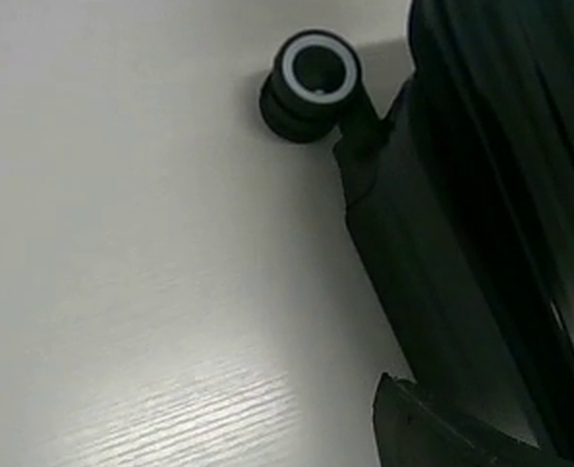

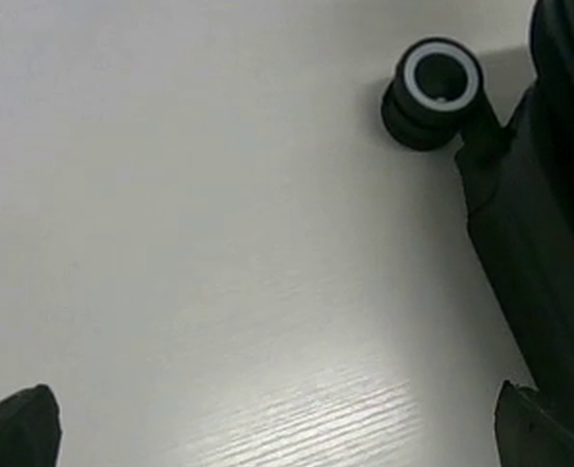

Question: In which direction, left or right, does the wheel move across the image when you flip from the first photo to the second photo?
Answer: right

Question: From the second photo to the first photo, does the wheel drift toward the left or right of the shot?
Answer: left

